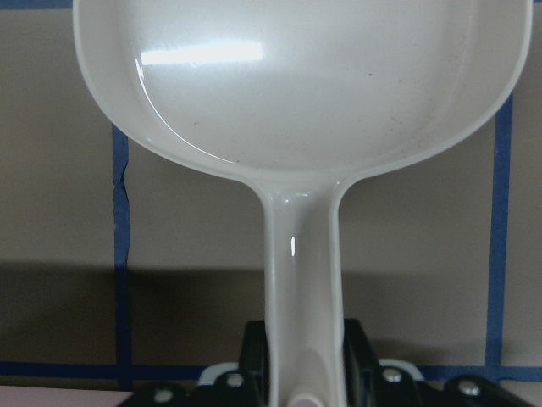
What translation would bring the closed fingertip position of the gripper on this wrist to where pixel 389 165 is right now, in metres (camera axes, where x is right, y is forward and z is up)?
(0.046, 0.036, 0.076)

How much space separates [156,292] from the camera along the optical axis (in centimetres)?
25.7

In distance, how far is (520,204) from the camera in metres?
0.245

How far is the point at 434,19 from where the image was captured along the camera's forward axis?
224mm

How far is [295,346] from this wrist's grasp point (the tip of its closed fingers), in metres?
0.014

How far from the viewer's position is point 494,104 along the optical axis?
20.1cm

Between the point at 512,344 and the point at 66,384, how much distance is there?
0.293 meters

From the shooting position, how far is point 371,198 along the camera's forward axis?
248 mm

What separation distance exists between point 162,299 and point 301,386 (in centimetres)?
14.0

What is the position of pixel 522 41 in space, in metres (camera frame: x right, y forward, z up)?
(0.127, 0.199, 0.082)

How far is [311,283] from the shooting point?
0.156 meters

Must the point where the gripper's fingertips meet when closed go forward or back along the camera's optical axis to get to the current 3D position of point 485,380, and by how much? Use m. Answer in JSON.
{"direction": "back", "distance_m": 0.054}

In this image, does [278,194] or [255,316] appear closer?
[278,194]

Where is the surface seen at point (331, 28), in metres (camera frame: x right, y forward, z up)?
(0.034, 0.228, 0.101)

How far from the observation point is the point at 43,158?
0.835ft

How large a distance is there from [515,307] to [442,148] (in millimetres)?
121

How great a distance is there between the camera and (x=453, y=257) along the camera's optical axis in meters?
0.248

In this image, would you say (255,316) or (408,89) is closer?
(408,89)

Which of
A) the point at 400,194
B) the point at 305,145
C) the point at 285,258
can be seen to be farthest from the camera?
the point at 400,194

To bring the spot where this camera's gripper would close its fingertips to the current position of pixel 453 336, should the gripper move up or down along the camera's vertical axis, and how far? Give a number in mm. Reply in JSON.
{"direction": "down", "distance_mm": 27}

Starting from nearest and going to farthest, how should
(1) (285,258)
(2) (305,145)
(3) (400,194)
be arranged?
(1) (285,258) → (2) (305,145) → (3) (400,194)

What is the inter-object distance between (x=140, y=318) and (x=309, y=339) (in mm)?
151

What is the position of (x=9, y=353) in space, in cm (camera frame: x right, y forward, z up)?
(-17.7, 26.3, -10.1)

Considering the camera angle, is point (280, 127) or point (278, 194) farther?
point (280, 127)

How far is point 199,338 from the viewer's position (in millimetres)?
258

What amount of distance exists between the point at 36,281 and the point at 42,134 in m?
0.097
